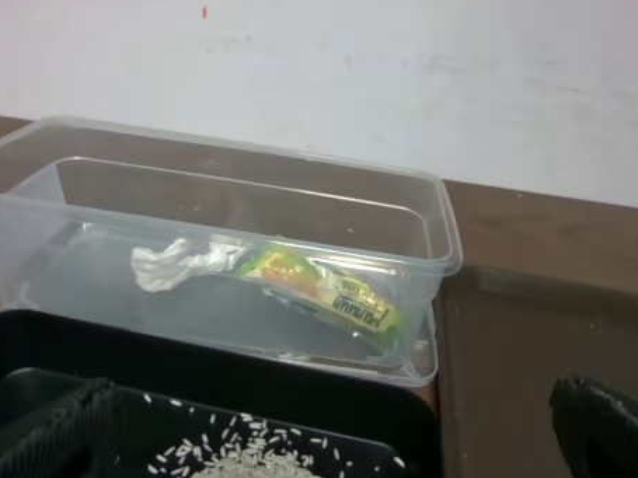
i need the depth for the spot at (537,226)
52.0 cm.
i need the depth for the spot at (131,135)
39.0 cm.
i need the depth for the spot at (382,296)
28.3 cm.
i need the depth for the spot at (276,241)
26.4 cm.
